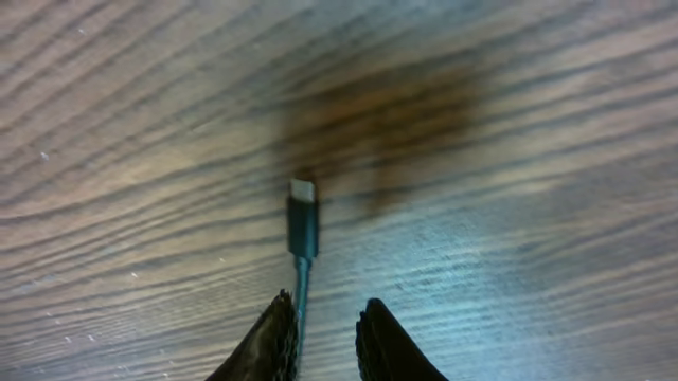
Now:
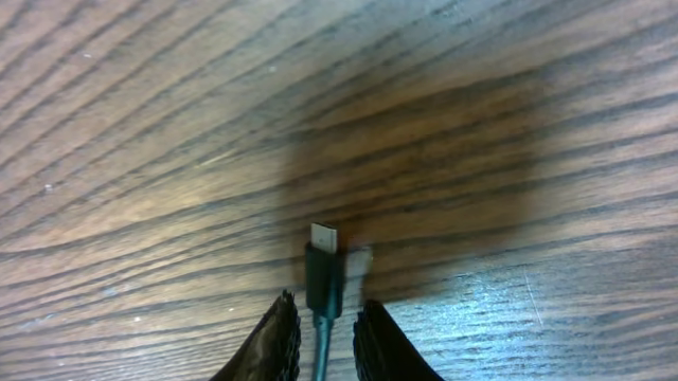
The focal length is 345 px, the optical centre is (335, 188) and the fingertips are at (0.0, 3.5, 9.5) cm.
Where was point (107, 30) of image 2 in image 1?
[101, 8]
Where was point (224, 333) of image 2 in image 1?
[215, 282]
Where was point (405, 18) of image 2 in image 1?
[368, 4]
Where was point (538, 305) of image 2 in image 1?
[475, 240]
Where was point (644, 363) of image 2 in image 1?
[552, 282]
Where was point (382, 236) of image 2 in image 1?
[352, 188]
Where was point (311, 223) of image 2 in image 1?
[291, 179]
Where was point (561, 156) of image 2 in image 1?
[488, 120]
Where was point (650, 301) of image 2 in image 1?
[556, 232]
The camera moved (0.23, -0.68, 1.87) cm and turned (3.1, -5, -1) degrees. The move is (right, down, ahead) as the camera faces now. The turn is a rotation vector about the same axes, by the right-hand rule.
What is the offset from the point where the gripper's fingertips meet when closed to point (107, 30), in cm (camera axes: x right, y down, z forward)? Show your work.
Match in image 1: (101, 8)
Lens distortion: small
With the camera's turn undone = (101, 8) rotated by (-3.1, 5, 1) degrees = (150, 36)
Parallax in x = 150 − 107 = 43 px
Pixels from centre = 150 − 335 = -185 px
Depth = (focal length × move right − pixels from centre × move ahead) / parallax = (345 × 0.23 − (-185) × 1.87) / 43 = (79.35 − (-345.95)) / 43 = 425.3 / 43 = 9.9 cm
Right of the camera = (x − centre x) × depth / focal length = (107 − 335) × 9.9 / 345 = -6.5 cm
Down from the camera = (y − centre y) × depth / focal length = (30 − 188) × 9.9 / 345 = -4.5 cm
From the fingertips = (right, down, depth) − fingertips = (-6.5, -4.5, 9.9) − (0.0, 3.5, 9.5) = (-6.5, -8.0, 0.4) cm
Is that point where the fingertips would close? no
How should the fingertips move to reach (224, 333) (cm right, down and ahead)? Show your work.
Match in image 1: (215, 282)
Lens distortion: small
With the camera's turn undone = (215, 282) rotated by (-3.1, 5, 1) degrees = (244, 298)
Parallax in y = 298 − 333 = -35 px
Pixels from centre = 298 − 188 = 110 px
Depth = (focal length × move down − pixels from centre × move ahead) / parallax = (345 × (-0.68) − 110 × 1.87) / (-35) = (-234.6 − 205.7) / (-35) = -440.3 / (-35) = 12.6 cm
Right of the camera = (x − centre x) × depth / focal length = (224 − 335) × 12.6 / 345 = -4.1 cm
Down from the camera = (y − centre y) × depth / focal length = (333 − 188) × 12.6 / 345 = 5.3 cm
From the fingertips = (right, down, depth) − fingertips = (-4.1, 5.3, 12.6) − (0.0, 3.5, 9.5) = (-4.1, 1.8, 3.1) cm
Is that point where the fingertips would close? no
